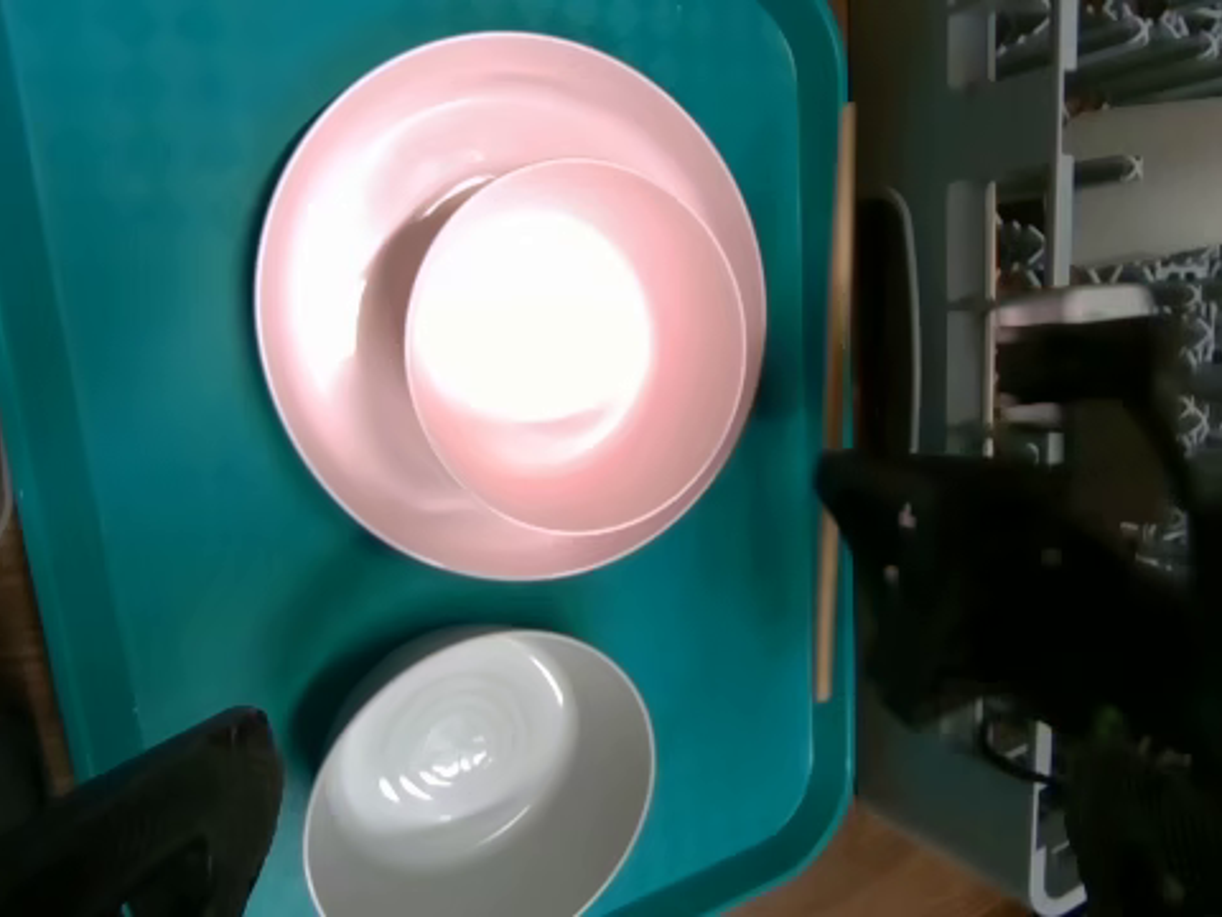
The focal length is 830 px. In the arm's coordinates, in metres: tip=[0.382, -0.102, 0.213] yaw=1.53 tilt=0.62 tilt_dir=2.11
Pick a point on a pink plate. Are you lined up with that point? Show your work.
Pink plate: pixel (479, 105)
Where the gripper would land if lowered straight down: (355, 492)
Offset right in the image ≈ 0.046 m
Offset up in the image ≈ 0.128 m
Image right, in the arm's axes = (cos(yaw), sin(yaw)) = (cos(1.53), sin(1.53)) = (0.041, 0.999)
Image up, in the arm's axes = (-sin(yaw), cos(yaw)) = (-0.999, 0.041)
Move = offset right * image right + offset up * image up = 0.046 * (0.041, 0.999) + 0.128 * (-0.999, 0.041) = (-0.126, 0.051) m
Target = tip + move = (0.382, -0.102) + (-0.126, 0.051) = (0.256, -0.051) m
Distance to move = sqrt((-0.126)^2 + 0.051^2) = 0.136 m
Lined up (within 0.02 m)? 0.136 >= 0.02, so no
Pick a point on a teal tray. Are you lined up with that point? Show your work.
Teal tray: pixel (128, 105)
Where the gripper would land if lowered straight down: (355, 492)
Offset right in the image ≈ -0.056 m
Offset up in the image ≈ 0.115 m
Image right, in the arm's axes = (cos(yaw), sin(yaw)) = (cos(1.53), sin(1.53)) = (0.041, 0.999)
Image up, in the arm's axes = (-sin(yaw), cos(yaw)) = (-0.999, 0.041)
Move = offset right * image right + offset up * image up = -0.056 * (0.041, 0.999) + 0.115 * (-0.999, 0.041) = (-0.117, -0.051) m
Target = tip + move = (0.382, -0.102) + (-0.117, -0.051) = (0.265, -0.153) m
Distance to move = sqrt((-0.117)^2 + (-0.051)^2) = 0.128 m
Lined up (within 0.02 m)? 0.128 >= 0.02, so no
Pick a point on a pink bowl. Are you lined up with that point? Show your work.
Pink bowl: pixel (576, 334)
Where the gripper would land if lowered straight down: (355, 492)
Offset right in the image ≈ 0.082 m
Offset up in the image ≈ 0.051 m
Image right, in the arm's axes = (cos(yaw), sin(yaw)) = (cos(1.53), sin(1.53)) = (0.041, 0.999)
Image up, in the arm's axes = (-sin(yaw), cos(yaw)) = (-0.999, 0.041)
Move = offset right * image right + offset up * image up = 0.082 * (0.041, 0.999) + 0.051 * (-0.999, 0.041) = (-0.048, 0.084) m
Target = tip + move = (0.382, -0.102) + (-0.048, 0.084) = (0.334, -0.018) m
Distance to move = sqrt((-0.048)^2 + 0.084^2) = 0.097 m
Lined up (within 0.02 m)? 0.097 >= 0.02, so no
